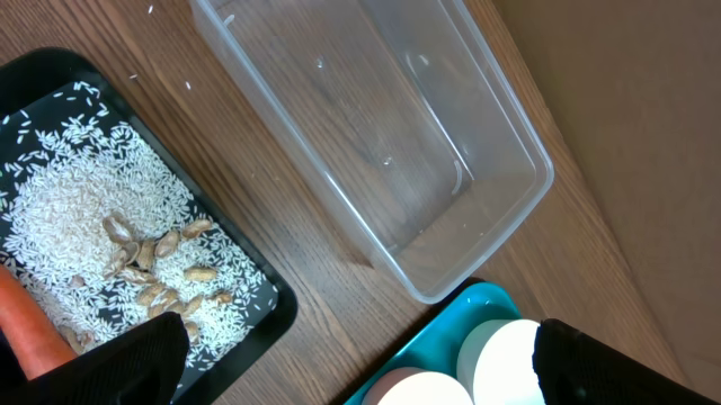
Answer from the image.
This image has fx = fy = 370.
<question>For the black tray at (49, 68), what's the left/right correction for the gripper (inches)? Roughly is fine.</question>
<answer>About 9 inches to the left.</answer>
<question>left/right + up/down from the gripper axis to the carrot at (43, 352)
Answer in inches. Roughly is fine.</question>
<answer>Aligning the claw with the carrot at (43, 352) in the tool frame takes 9 inches to the left and 5 inches down.</answer>
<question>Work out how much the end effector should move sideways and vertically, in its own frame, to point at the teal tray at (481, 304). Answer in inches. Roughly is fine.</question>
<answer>You'd move 5 inches to the right and 9 inches down.</answer>
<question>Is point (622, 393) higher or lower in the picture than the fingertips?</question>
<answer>In the picture, point (622, 393) appears lower than the fingertips.</answer>
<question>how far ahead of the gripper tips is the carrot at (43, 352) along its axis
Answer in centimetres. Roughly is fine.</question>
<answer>11 centimetres from the fingertips.</answer>
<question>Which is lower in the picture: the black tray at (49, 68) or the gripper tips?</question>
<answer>In the picture, the gripper tips appear lower than the black tray at (49, 68).</answer>
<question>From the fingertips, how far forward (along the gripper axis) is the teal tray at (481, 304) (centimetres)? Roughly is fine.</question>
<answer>Around 26 centimetres forward.</answer>
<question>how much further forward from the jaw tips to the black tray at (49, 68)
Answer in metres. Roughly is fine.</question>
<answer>The black tray at (49, 68) is 0.20 metres ahead.</answer>
